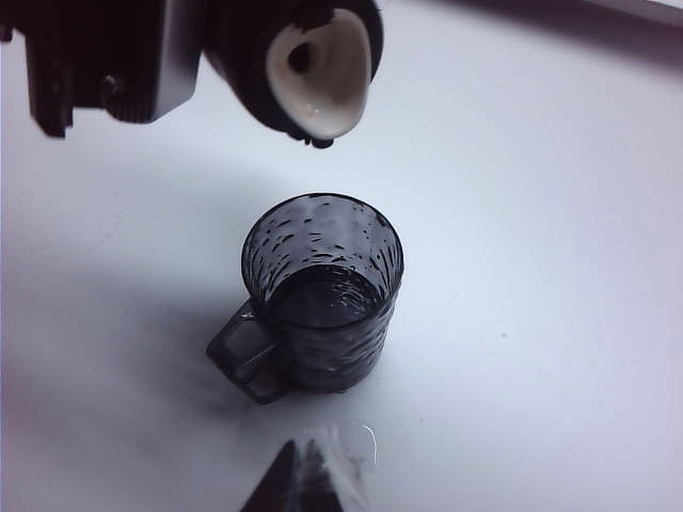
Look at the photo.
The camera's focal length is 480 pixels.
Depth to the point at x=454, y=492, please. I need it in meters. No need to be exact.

0.26 meters, roughly.

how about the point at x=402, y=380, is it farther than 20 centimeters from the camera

yep

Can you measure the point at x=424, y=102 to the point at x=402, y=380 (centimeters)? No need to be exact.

Approximately 25 centimeters.

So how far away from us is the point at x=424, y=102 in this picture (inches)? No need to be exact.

Around 17 inches.

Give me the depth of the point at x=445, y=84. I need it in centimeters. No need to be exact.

It's about 44 centimeters away.

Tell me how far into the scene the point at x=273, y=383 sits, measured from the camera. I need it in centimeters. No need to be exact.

Around 27 centimeters.

